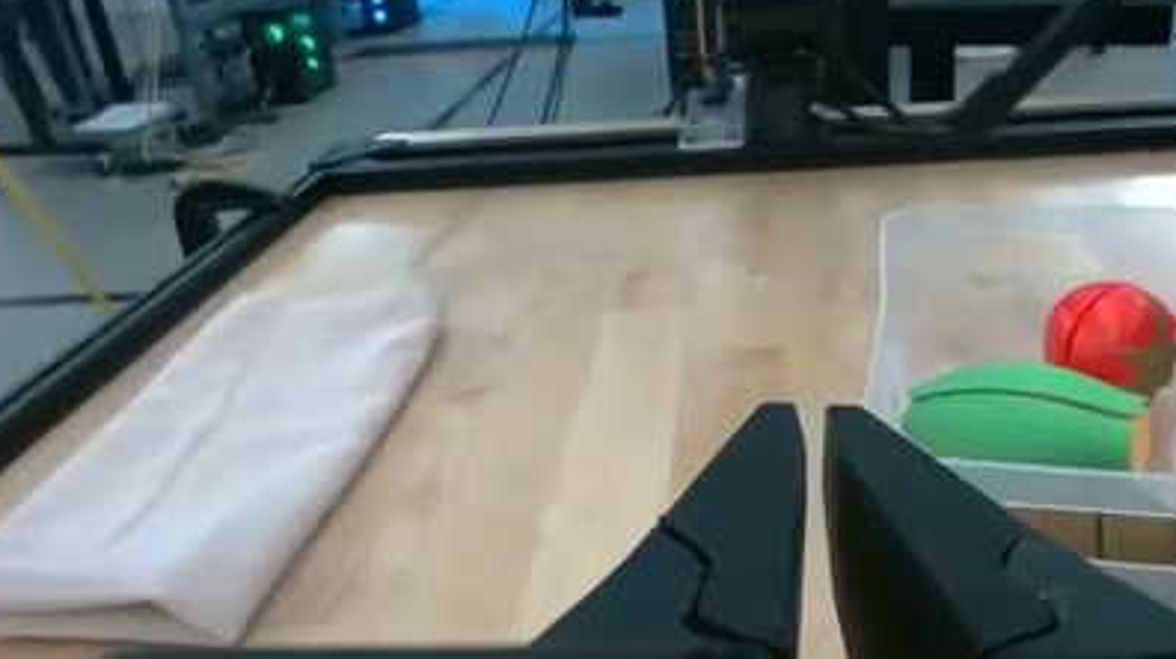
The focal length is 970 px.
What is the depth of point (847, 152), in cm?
73.0
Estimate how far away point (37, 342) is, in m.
2.418
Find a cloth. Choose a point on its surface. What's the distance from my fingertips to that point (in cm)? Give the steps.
Where the fingertips would meet: at (818, 457), depth ~ 11.0 cm
Cloth: at (149, 541), depth ~ 34.7 cm
Forward = object depth - fingertip depth = 34.7 - 11.0 = 23.7 cm
Right of the fingertips ~ -22.1 cm
Down from the fingertips ~ 7.3 cm
Straight-line distance = sqrt(forward**2 + right**2 + down**2) = sqrt(23.7**2 + (-22.1)**2 + 7.3**2) = 33.2 cm
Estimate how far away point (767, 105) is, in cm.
73.8
